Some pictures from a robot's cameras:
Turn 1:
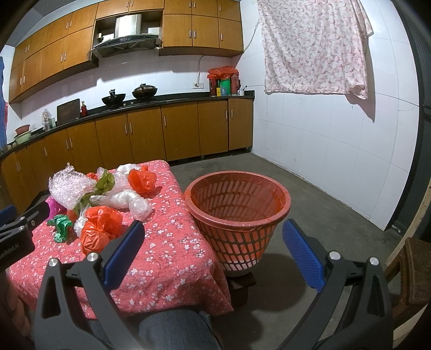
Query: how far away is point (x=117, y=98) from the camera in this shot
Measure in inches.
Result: It's 59.9 in away.
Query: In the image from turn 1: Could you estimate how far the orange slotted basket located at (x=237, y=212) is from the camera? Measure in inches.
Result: About 22.8 in from the camera.
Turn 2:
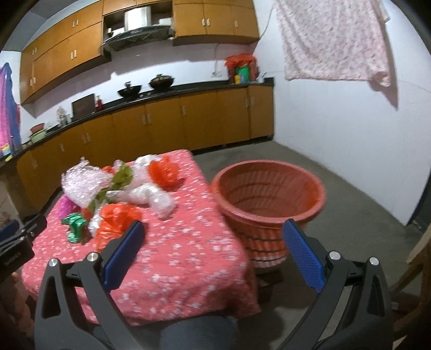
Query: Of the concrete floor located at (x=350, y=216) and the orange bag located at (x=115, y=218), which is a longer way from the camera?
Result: Farther: the concrete floor
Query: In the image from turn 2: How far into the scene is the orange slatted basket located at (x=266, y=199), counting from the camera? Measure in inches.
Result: The camera is 20.8 in from the orange slatted basket located at (x=266, y=199).
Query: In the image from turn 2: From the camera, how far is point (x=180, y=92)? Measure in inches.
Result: Point (x=180, y=92) sits about 61.2 in away.
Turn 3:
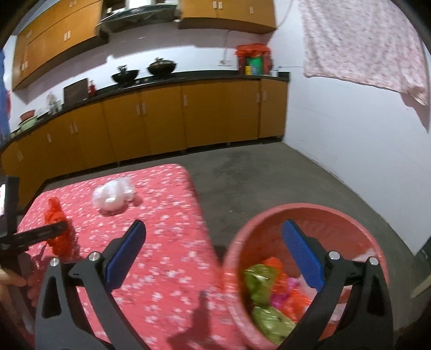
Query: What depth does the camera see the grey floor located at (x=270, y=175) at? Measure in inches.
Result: Roughly 51.3 in.
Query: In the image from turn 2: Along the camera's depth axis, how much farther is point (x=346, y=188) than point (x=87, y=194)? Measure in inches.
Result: Estimated 30.6 in.
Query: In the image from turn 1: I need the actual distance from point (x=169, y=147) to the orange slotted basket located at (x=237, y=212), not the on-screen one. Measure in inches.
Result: Roughly 57.3 in in a straight line.
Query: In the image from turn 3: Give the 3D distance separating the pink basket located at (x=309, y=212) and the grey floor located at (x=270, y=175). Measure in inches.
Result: Somewhere around 41.9 in.
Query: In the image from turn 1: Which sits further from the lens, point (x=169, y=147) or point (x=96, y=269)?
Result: Point (x=169, y=147) sits farther back.
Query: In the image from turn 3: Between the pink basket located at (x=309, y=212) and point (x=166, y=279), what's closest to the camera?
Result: Point (x=166, y=279) is the nearer one.
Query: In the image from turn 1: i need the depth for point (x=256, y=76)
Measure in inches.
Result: Roughly 69.5 in from the viewpoint.
